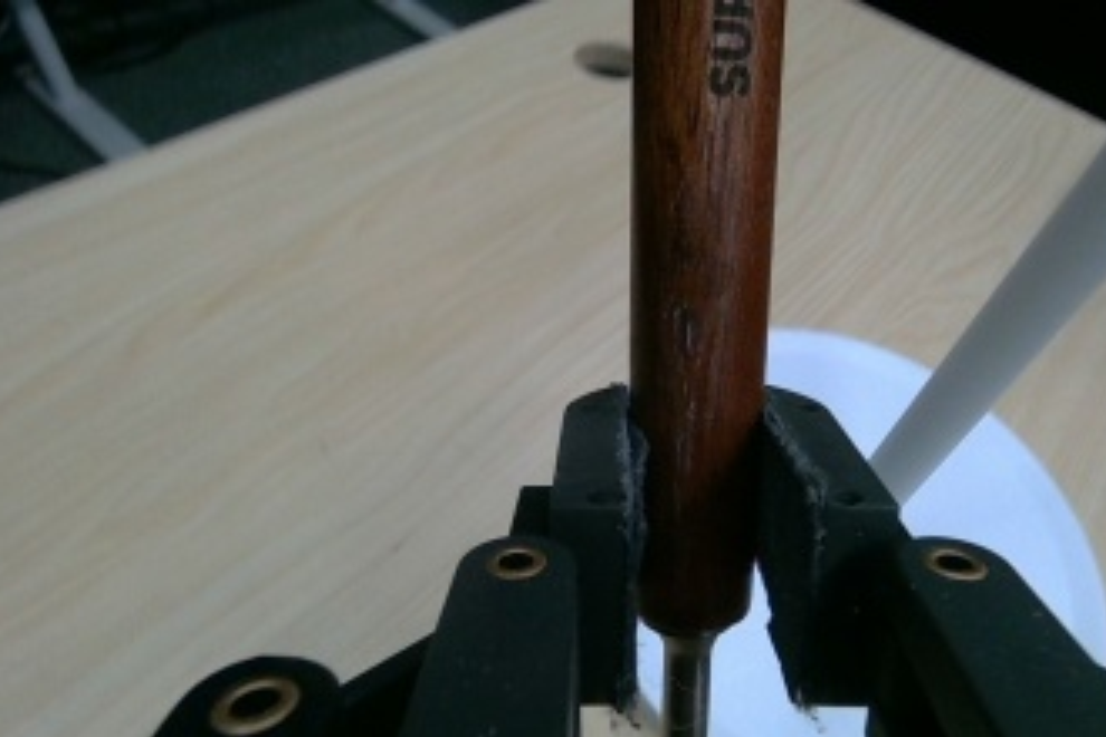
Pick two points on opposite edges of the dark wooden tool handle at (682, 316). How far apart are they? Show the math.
Real size ≈ 1.6 cm
Endpoints: (630, 316), (764, 318)
Size in the image = √((764 − 630)² + (318 − 316)²) = 134 px
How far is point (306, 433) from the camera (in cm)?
28.7
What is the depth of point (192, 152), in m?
0.383
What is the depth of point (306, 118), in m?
0.414
